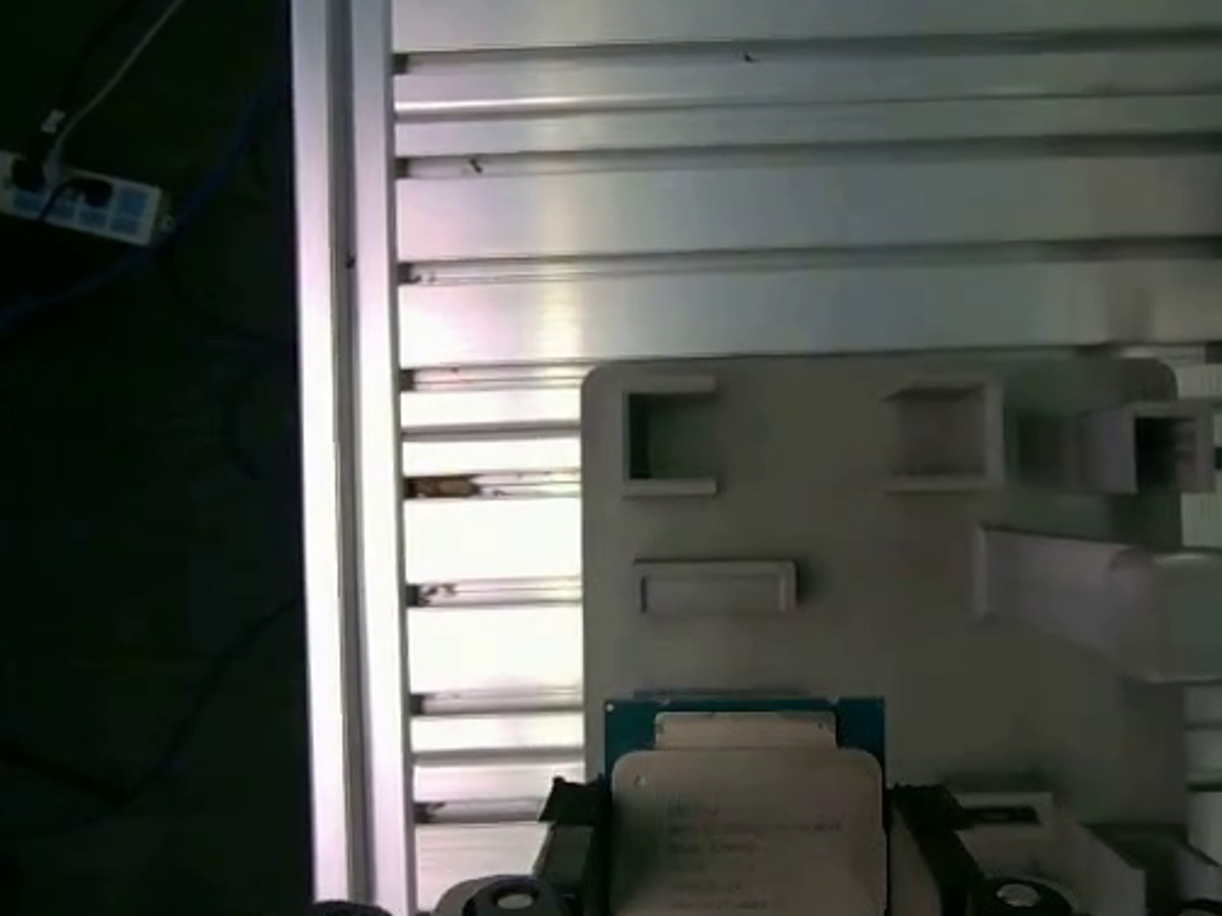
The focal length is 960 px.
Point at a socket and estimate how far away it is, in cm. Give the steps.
Position in the image: (127, 217)
Edge pixels: (60, 227), (73, 168)
Span in pixels = sqrt((73 - 60)^2 + (227 - 168)^2) = 60 px
Real span ≈ 7.4 cm
Distance from the camera = focal length * real span / span in pixels = 960 * 7.4 / 60 = 118.4 cm
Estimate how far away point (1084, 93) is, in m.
0.36
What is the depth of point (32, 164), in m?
1.16
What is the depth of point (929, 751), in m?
0.34
